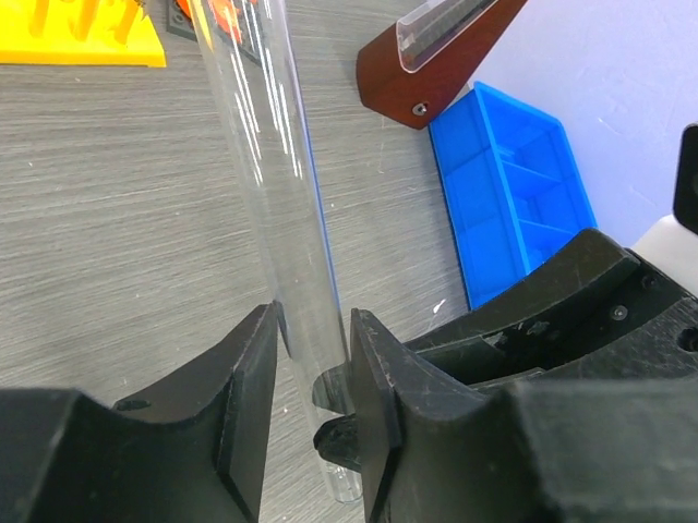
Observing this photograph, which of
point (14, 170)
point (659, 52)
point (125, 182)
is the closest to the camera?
point (14, 170)

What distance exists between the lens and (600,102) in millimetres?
662

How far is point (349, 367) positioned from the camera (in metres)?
0.14

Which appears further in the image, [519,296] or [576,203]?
[576,203]

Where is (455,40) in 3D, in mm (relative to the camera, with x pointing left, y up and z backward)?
(-112, 236, -508)

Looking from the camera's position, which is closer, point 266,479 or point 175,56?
point 266,479

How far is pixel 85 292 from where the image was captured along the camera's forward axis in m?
0.32

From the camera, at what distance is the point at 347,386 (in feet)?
0.47

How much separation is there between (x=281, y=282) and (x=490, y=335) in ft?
0.27

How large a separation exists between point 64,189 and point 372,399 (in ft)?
1.08

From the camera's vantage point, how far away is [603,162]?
26.62 inches

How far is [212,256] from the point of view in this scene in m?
0.38

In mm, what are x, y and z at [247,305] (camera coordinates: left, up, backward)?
(86, -37, -389)

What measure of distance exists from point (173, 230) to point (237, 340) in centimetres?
28.8

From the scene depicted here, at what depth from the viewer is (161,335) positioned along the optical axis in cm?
33.8

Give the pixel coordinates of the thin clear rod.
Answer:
(276,163)

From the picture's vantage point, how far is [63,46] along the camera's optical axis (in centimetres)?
35.2

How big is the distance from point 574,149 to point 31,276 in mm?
690
